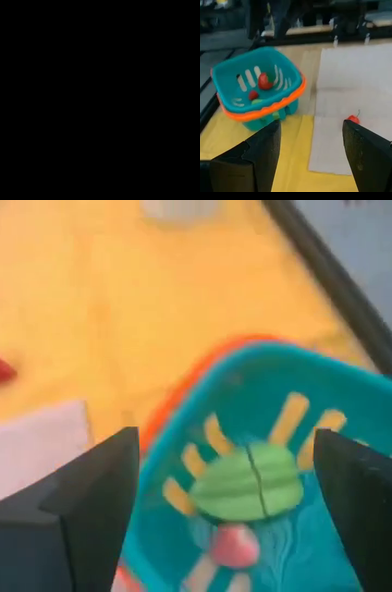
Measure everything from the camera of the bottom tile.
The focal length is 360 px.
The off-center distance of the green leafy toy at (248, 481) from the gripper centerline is 3 centimeters to the right.
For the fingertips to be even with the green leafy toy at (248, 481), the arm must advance 11 centimeters.
